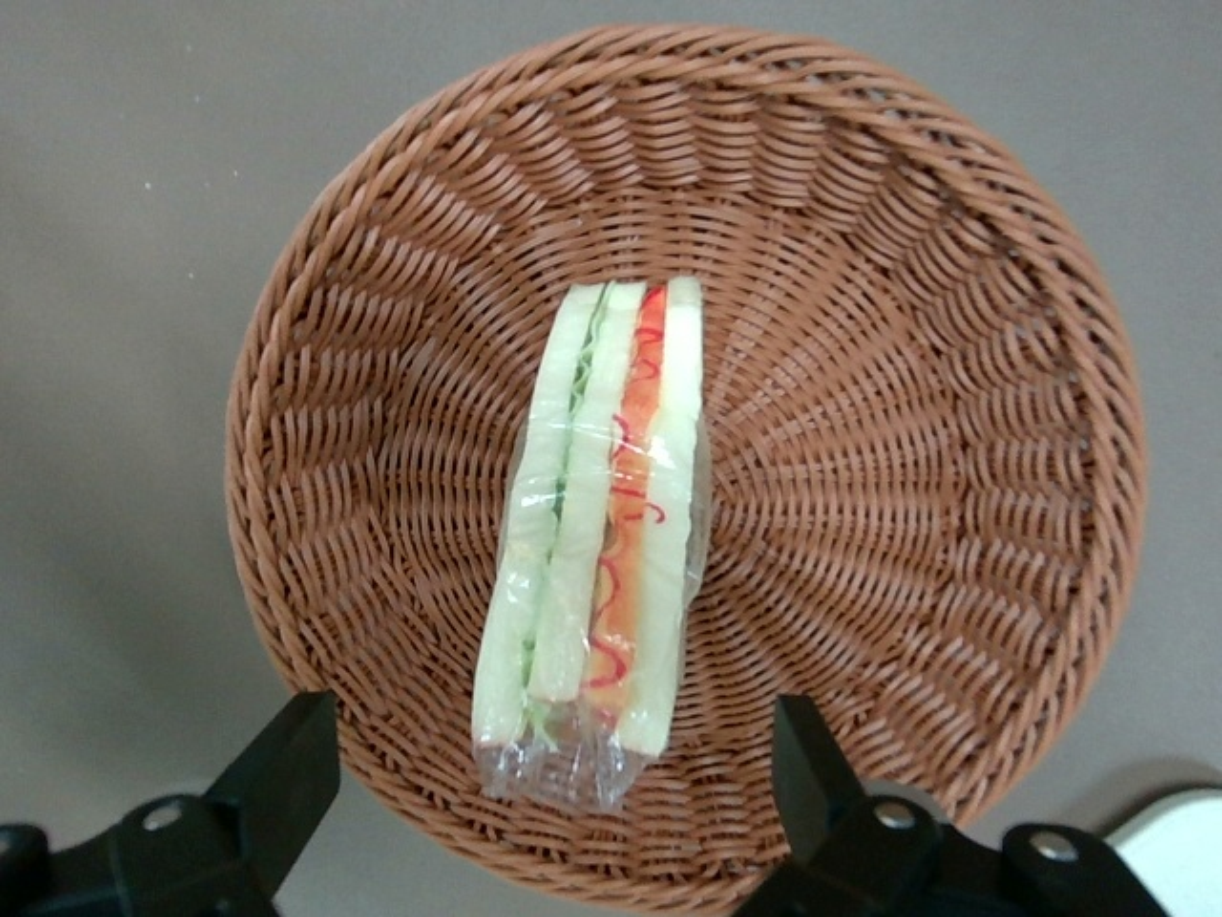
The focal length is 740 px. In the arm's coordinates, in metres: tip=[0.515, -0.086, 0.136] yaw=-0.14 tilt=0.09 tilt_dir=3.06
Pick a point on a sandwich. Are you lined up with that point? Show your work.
Sandwich: at (602, 497)
Where the gripper would land: (569, 681)
Gap right in the picture ≈ 0.005 m
Gap up in the picture ≈ 0.038 m
Picture right, in the arm's axes = (cos(yaw), sin(yaw)) = (cos(-0.14), sin(-0.14)) = (0.990, -0.140)
Picture up, in the arm's axes = (-sin(yaw), cos(yaw)) = (0.140, 0.990)
Move = gap right × picture right + gap up × picture up = 0.005 × (0.990, -0.140) + 0.038 × (0.140, 0.990) = (0.010, 0.037) m
Goal = tip + move = (0.515, -0.086) + (0.010, 0.037) = (0.525, -0.049) m
Length of the move = √(0.010² + 0.037²) = 0.038 m
Lined up (within 0.02 m)? 0.038 ≥ 0.02, so no
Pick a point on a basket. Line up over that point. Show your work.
Basket: at (917, 289)
Where the gripper would land: (569, 681)
Gap right in the picture ≈ 0.106 m
Gap up in the picture ≈ 0.095 m
Picture right, in the arm's axes = (cos(yaw), sin(yaw)) = (cos(-0.14), sin(-0.14)) = (0.990, -0.140)
Picture up, in the arm's axes = (-sin(yaw), cos(yaw)) = (0.140, 0.990)
Move = gap right × picture right + gap up × picture up = 0.106 × (0.990, -0.140) + 0.095 × (0.140, 0.990) = (0.118, 0.079) m
Goal = tip + move = (0.515, -0.086) + (0.118, 0.079) = (0.633, -0.007) m
Length of the move = √(0.118² + 0.079²) = 0.142 m
Lined up before moving (within 0.02 m)? 0.142 ≥ 0.02, so no
